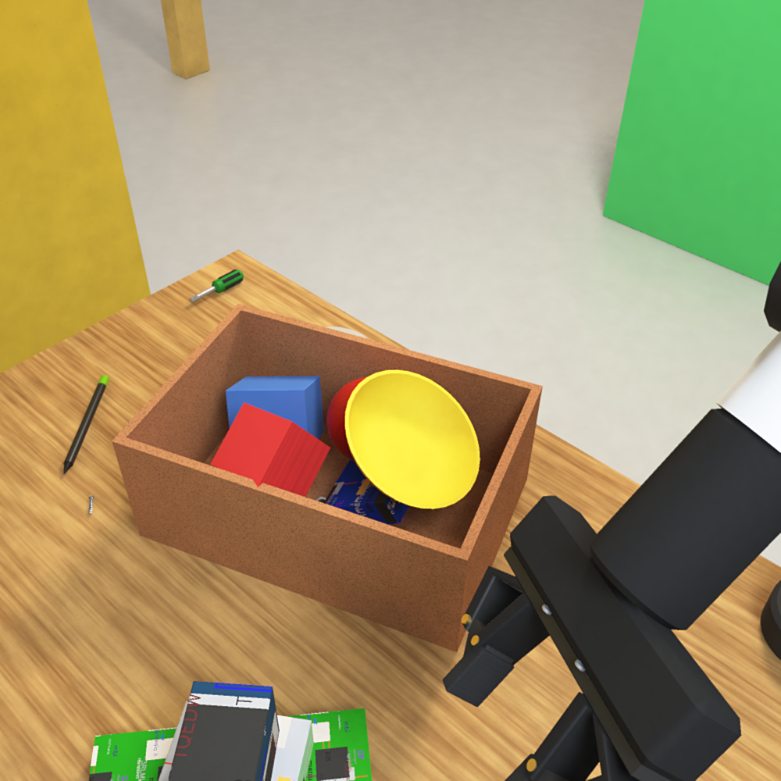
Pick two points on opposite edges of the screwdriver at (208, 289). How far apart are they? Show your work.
True span: about 7.3 cm
Endpoints: (189, 300), (242, 273)
Span in the image = sqrt((242 - 189)^2 + (300 - 273)^2) = 59 px
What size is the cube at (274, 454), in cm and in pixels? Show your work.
True span: about 7.8 cm
Endpoints: (228, 431), (315, 475)
Span in the image = sqrt((315 - 228)^2 + (475 - 431)^2) = 97 px
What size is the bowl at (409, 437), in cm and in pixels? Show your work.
True span: about 12.2 cm
Endpoints: (357, 385), (465, 494)
Span in the image = sqrt((465 - 357)^2 + (494 - 385)^2) = 153 px
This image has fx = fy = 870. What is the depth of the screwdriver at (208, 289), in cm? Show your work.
Distance from the camera = focal length * true span / span in the image = 870 * 7.3 / 59 = 107.6 cm
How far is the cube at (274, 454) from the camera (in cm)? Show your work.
Distance from the camera = focal length * true span / span in the image = 870 * 7.8 / 97 = 70.0 cm
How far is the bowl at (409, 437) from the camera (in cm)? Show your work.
Distance from the camera = focal length * true span / span in the image = 870 * 12.2 / 153 = 69.4 cm
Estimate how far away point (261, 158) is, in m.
2.664
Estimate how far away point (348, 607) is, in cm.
71.7
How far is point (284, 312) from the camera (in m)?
1.023
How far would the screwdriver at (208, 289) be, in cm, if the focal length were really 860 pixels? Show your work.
Distance from the camera = focal length * true span / span in the image = 860 * 7.3 / 59 = 106.4 cm
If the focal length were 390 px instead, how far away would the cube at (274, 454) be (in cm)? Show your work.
Distance from the camera = focal length * true span / span in the image = 390 * 7.8 / 97 = 31.4 cm
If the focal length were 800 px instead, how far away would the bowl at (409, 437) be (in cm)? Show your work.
Distance from the camera = focal length * true span / span in the image = 800 * 12.2 / 153 = 63.8 cm
